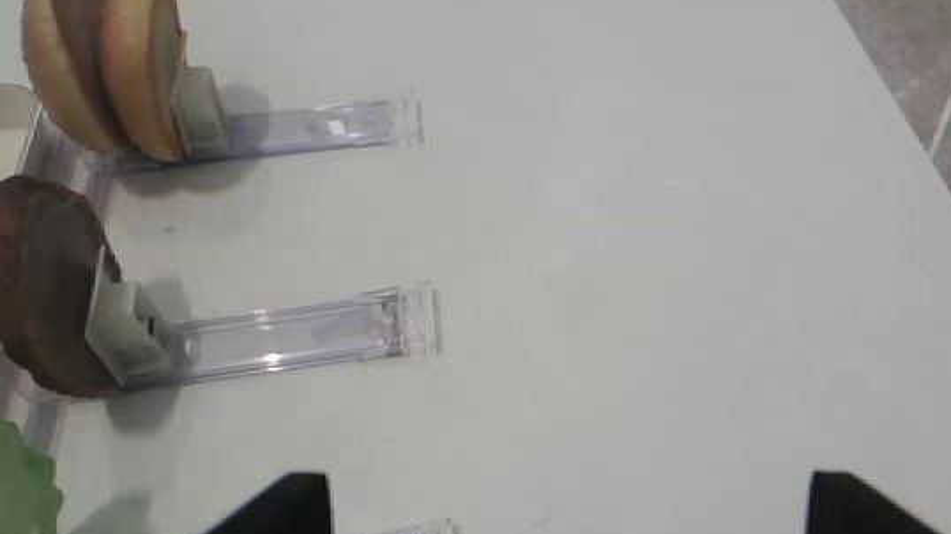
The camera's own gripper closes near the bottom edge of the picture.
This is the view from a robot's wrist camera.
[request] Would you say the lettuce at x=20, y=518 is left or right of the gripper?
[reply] left
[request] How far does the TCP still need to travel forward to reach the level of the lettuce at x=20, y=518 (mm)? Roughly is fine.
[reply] 133
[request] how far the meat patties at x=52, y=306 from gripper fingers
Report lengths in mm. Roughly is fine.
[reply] 287
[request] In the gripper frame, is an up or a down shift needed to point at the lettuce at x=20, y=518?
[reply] down
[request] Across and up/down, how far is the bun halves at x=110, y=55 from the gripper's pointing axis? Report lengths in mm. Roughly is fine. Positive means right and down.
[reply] (-213, -46)
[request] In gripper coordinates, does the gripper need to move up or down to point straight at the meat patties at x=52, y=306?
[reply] down
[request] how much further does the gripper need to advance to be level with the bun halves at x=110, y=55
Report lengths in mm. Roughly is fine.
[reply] 326
